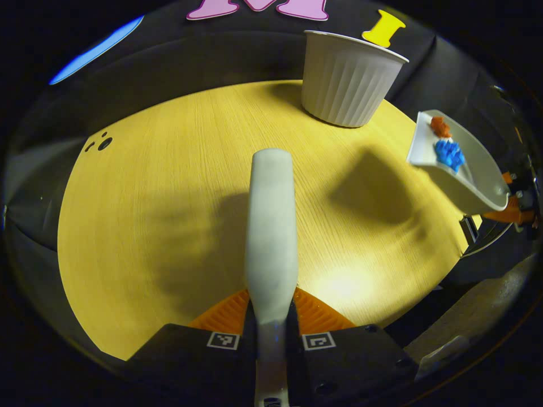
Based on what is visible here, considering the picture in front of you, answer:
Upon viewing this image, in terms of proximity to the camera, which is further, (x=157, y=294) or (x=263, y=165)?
(x=157, y=294)

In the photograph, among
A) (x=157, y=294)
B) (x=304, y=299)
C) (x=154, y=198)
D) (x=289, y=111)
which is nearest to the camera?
(x=304, y=299)

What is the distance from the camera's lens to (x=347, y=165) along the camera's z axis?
0.28m

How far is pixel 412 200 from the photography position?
25.8 cm

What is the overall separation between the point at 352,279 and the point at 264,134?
30.0cm

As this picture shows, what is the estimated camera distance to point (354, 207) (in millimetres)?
245

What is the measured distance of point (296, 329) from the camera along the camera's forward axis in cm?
8.0

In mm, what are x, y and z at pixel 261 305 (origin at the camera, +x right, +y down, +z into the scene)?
(-7, 75, 100)

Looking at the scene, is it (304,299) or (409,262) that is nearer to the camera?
(304,299)

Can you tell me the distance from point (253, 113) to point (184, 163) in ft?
0.63

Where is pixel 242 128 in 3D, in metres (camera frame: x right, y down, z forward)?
(-0.054, -0.164, 0.316)

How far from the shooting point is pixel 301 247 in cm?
21.6

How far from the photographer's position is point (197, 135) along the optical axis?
304mm

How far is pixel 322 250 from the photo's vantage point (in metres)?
0.21

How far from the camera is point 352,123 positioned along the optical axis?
1.049 ft

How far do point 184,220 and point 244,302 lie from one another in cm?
15.8

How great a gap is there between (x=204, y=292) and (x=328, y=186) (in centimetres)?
23.8

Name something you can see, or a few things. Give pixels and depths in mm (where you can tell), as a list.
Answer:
- raised dustpan (465, 181)
- wooden table (162, 198): 237 mm
- white bin (348, 85): 229 mm
- grey broom (271, 226): 116 mm
